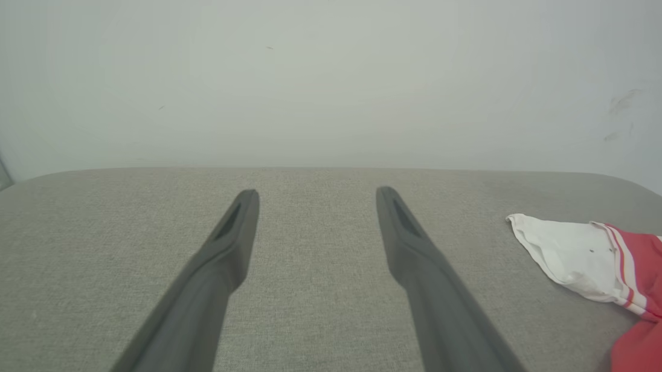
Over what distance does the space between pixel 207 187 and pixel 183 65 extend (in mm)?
265

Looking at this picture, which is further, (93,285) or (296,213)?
(296,213)

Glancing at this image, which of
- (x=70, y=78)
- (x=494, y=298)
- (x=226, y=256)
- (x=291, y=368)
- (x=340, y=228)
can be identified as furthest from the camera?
(x=70, y=78)

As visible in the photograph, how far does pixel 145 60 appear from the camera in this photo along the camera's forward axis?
0.507 m

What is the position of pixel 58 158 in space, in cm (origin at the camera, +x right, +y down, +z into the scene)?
(-55.1, -5.5, 58.2)

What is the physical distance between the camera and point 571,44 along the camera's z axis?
0.586m

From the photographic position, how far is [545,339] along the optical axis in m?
0.243

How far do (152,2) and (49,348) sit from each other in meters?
0.497

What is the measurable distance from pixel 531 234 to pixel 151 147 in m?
0.660

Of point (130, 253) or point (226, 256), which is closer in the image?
point (226, 256)

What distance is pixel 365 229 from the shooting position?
0.340 metres

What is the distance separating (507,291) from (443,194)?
0.169 metres

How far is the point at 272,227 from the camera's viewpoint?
0.331m

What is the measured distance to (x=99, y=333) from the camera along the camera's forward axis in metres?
0.219

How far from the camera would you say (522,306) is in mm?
268

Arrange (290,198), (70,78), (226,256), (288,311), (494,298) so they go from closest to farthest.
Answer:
1. (226,256)
2. (288,311)
3. (494,298)
4. (290,198)
5. (70,78)

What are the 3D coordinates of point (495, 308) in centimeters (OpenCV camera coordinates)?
(14.5, 10.9, 26.3)

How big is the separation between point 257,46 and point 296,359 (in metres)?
0.490

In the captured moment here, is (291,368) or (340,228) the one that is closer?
(291,368)

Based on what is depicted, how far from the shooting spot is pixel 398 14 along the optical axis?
51.6 cm

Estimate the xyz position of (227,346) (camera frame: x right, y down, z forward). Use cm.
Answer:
(-7.6, 11.8, 21.9)

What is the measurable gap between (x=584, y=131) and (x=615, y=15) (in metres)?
0.261

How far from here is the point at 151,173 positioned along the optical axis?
43.2cm
